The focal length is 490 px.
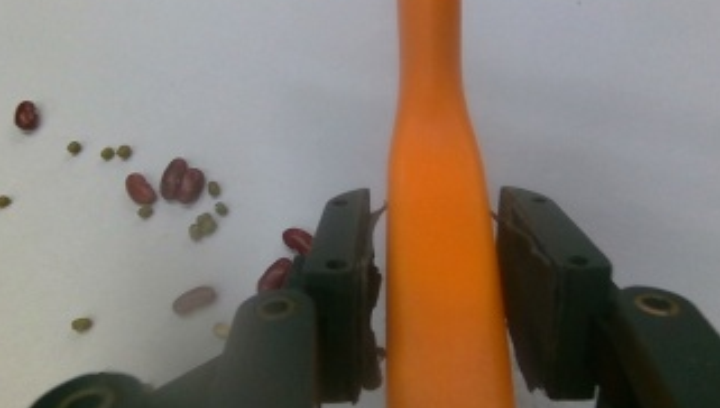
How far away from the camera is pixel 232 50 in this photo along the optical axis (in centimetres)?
22.7

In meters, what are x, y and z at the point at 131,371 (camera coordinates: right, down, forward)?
(-0.073, 0.054, 0.162)

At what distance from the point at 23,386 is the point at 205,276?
0.065 metres

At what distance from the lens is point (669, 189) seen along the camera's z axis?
6.59 inches

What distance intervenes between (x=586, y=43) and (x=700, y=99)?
0.051 meters

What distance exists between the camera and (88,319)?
0.172 m

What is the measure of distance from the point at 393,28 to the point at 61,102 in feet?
0.500

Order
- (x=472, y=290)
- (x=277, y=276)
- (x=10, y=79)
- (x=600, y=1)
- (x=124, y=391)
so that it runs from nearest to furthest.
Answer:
(x=124, y=391), (x=472, y=290), (x=277, y=276), (x=600, y=1), (x=10, y=79)

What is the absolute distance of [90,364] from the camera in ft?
0.539

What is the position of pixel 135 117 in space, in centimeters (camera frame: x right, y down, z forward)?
(-9.6, -3.7, 21.4)

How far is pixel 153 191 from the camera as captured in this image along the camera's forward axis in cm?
19.3

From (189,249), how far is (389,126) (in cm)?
8.8

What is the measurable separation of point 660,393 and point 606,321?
1.6 centimetres

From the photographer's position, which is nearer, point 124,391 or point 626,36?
point 124,391

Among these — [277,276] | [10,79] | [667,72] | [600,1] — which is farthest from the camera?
[10,79]

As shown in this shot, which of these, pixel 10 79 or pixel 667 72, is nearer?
pixel 667 72

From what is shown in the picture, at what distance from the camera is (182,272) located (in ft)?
0.578

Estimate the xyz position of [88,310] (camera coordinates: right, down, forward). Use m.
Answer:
(-0.093, 0.037, 0.174)

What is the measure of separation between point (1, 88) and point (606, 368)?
271 millimetres

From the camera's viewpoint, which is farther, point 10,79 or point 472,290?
point 10,79

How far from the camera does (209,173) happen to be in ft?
0.641

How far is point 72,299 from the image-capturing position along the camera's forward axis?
0.177 metres

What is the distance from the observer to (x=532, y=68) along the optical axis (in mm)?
201
